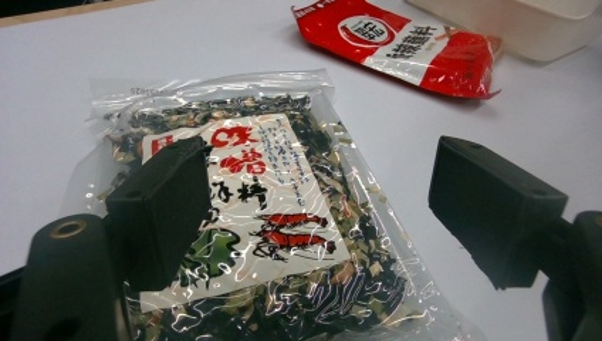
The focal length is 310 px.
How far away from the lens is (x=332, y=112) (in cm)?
23.9

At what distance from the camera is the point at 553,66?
0.340 meters

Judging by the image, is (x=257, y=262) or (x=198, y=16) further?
(x=198, y=16)

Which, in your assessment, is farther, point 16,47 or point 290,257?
point 16,47

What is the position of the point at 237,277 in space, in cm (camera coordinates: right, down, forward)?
(-3.0, 5.0, 14.4)

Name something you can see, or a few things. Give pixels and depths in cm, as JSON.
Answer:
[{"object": "packet", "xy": [284, 235], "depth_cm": 16.2}]

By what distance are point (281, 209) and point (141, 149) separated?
100 mm

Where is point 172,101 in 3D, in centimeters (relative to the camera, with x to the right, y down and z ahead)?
(-9.8, -5.3, 23.5)

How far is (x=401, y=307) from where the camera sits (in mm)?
147

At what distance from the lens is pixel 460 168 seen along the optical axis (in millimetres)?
89

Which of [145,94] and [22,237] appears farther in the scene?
[145,94]

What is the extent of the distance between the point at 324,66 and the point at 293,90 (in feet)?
0.221

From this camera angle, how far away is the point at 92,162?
188 millimetres

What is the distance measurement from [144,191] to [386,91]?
0.254 m

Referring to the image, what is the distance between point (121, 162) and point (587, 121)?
0.381m

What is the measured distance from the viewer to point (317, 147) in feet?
0.690

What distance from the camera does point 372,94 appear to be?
27.8 cm

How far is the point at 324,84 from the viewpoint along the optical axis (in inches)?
10.74
